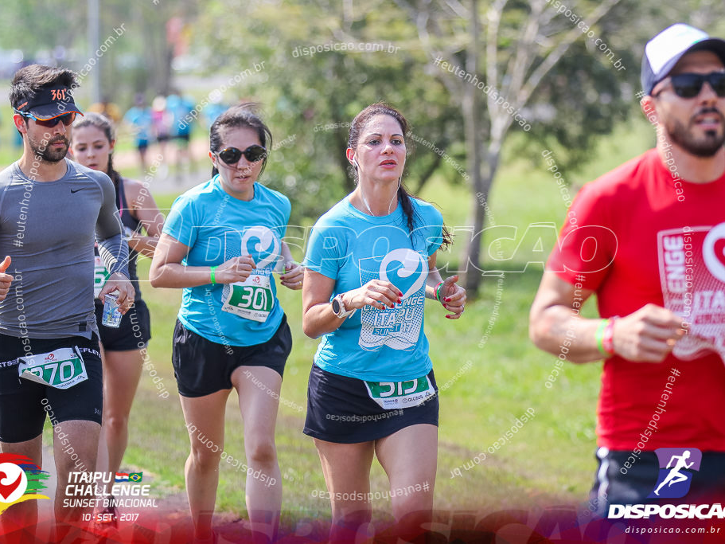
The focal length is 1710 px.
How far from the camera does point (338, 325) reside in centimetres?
725

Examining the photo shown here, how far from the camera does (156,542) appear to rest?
871 centimetres

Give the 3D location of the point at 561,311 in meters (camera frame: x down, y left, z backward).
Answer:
(0.13, -0.65, -5.62)

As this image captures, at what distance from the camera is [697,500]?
6061 mm

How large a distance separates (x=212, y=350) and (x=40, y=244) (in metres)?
1.35

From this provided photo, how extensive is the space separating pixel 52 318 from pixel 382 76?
23.9m

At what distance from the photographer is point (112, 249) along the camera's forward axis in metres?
8.86

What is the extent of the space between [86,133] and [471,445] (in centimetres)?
664

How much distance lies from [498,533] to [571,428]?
10249 millimetres

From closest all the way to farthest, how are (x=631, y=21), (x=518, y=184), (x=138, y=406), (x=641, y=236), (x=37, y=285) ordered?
(x=641, y=236) → (x=37, y=285) → (x=138, y=406) → (x=631, y=21) → (x=518, y=184)

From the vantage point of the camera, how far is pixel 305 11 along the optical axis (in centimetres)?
2978

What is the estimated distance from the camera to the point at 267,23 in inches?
1224

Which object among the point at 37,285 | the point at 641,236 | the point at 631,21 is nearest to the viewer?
the point at 641,236

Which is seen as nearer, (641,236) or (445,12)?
(641,236)

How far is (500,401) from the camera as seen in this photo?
19.9m

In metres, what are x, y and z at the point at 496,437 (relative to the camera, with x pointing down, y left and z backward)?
(1.62, -1.31, -16.77)

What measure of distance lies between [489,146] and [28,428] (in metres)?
25.1

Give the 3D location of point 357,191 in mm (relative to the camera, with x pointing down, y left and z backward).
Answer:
(-355, 21, -7570)

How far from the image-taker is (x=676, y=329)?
5.12m

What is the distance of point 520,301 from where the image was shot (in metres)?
28.9

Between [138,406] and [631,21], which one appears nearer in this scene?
[138,406]

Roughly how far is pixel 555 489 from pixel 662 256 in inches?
308

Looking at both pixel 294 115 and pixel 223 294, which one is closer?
pixel 223 294
